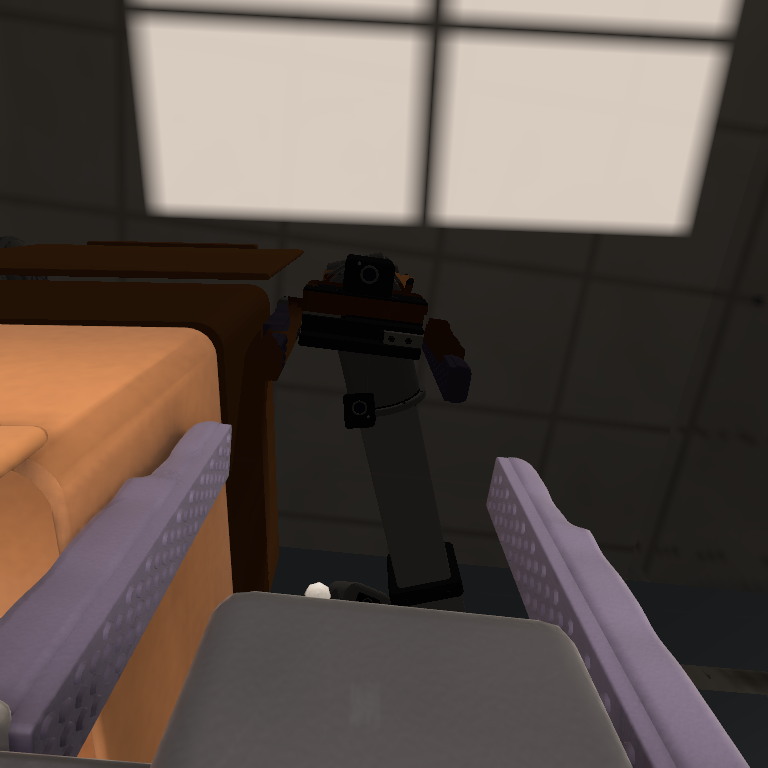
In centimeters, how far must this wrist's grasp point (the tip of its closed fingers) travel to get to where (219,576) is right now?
8.3

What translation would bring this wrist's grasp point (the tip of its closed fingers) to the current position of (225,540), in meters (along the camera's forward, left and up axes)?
(0.049, 0.055, -0.036)

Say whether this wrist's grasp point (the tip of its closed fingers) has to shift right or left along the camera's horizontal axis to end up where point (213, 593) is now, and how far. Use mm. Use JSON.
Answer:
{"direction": "left", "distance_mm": 54}

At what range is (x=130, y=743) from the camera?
0.422 feet

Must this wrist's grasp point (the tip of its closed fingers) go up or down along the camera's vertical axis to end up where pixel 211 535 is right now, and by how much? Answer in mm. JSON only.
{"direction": "down", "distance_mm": 29}

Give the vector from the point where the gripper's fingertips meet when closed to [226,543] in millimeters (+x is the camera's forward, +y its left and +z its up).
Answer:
(50, 55, -38)

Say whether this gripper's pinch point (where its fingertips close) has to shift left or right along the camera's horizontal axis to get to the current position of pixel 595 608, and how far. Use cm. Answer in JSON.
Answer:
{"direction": "right", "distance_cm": 4.5}

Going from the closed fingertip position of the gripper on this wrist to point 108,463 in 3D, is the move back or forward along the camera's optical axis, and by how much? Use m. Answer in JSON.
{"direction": "back", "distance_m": 0.051}

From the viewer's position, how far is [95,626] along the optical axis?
0.08 m

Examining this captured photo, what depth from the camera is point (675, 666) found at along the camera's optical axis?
91 millimetres

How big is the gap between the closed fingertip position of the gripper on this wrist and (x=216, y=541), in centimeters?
7.3

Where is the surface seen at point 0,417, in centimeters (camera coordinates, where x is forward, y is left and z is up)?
(11.1, 7.7, -0.7)

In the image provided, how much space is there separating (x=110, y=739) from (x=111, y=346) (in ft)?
0.34

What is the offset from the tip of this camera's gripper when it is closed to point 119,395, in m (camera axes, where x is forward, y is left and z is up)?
(-0.036, 0.056, 0.022)

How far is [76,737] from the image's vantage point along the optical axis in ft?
0.26

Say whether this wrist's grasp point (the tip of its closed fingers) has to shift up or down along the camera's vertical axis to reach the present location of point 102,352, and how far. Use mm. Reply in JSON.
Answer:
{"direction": "up", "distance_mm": 34}

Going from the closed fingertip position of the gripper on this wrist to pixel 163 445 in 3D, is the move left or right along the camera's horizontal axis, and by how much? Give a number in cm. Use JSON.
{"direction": "left", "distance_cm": 5.2}

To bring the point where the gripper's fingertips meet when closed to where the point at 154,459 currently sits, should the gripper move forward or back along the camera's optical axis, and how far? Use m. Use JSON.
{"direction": "back", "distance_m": 0.026}

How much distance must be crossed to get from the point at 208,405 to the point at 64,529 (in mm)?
91

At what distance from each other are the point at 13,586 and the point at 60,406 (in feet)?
0.51
